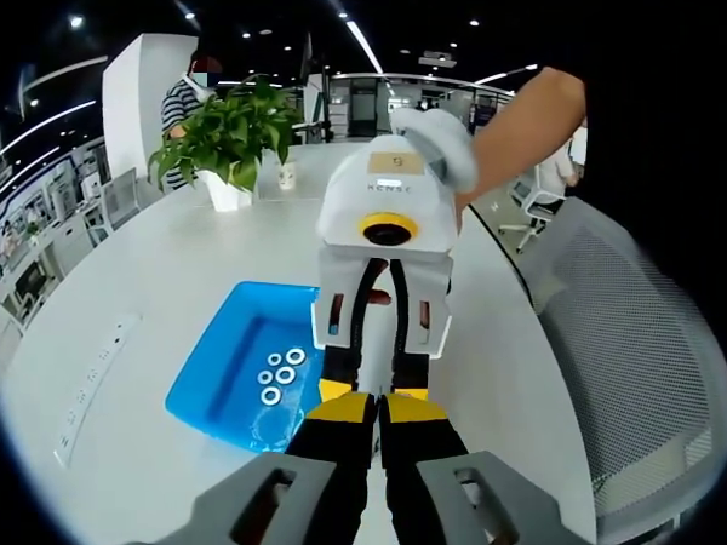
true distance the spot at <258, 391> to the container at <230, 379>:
3.5 cm
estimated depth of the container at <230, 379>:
21.7 cm
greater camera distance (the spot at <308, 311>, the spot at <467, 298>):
The spot at <467, 298>
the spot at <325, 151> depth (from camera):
127.0 cm
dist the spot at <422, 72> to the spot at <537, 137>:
625.1 cm
